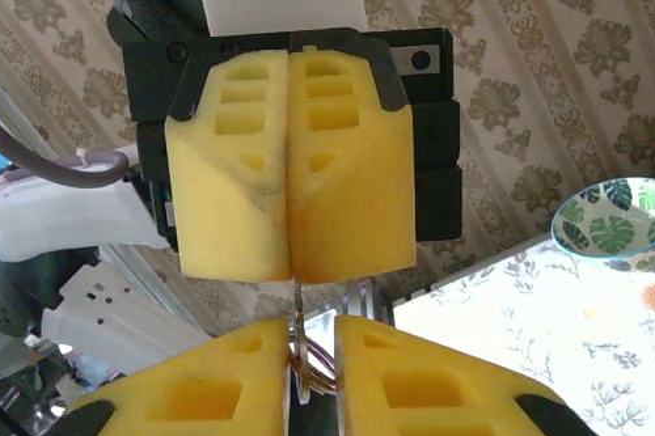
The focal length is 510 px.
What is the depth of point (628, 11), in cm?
59.4
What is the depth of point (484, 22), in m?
0.610
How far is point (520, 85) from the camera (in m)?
0.635
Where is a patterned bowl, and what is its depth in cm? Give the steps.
Pixel: (624, 221)
Opposite edges: (603, 260), (634, 178)
Size in pixels = √((634 - 603)² + (260 - 178)²) = 88 px
Real size ≈ 9.4 cm
Distance from the camera = focal length × real size / size in pixels = 510 × 9.4 / 88 = 54.5 cm
